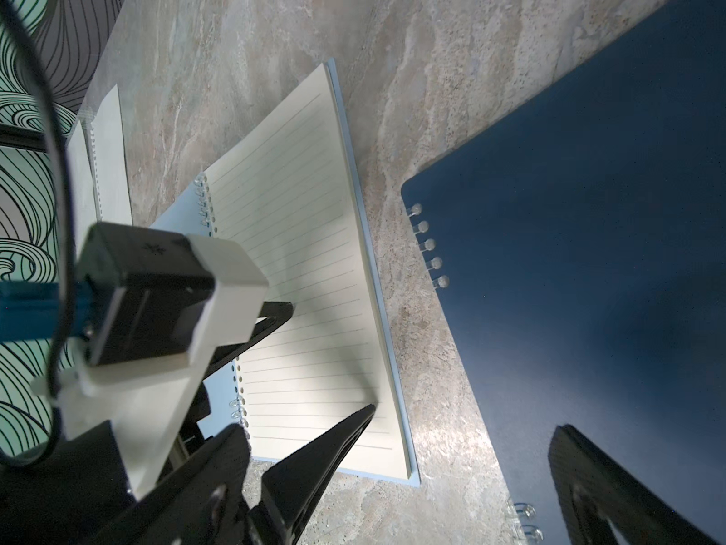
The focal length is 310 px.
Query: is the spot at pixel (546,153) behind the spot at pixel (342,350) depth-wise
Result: No
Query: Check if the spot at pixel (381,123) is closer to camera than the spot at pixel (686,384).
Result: No
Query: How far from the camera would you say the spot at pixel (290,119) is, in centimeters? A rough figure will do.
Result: 24
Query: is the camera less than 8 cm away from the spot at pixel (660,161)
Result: No
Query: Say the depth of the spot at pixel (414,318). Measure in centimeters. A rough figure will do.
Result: 18
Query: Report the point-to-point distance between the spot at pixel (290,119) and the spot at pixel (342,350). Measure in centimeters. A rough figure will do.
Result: 17
